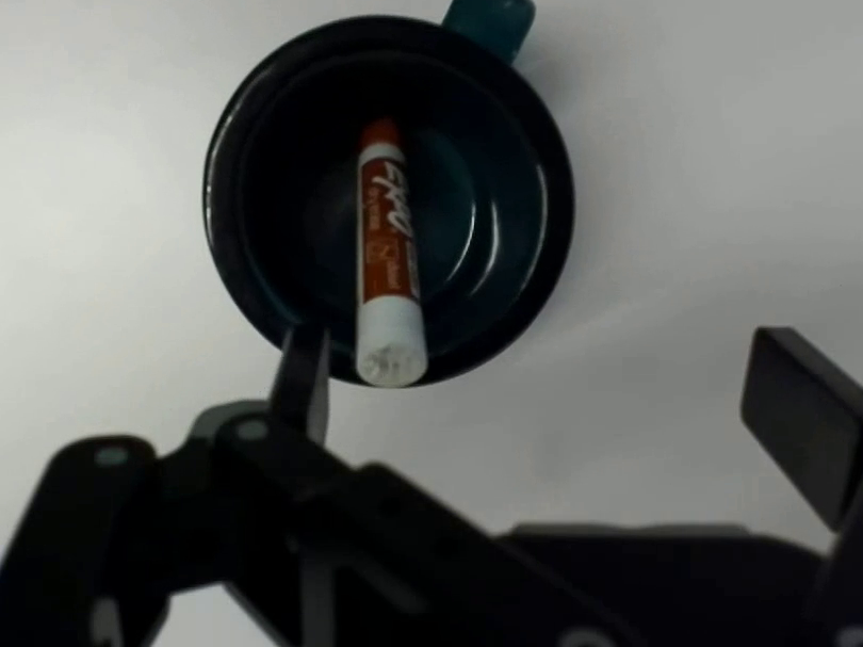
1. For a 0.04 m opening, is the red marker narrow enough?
Yep.
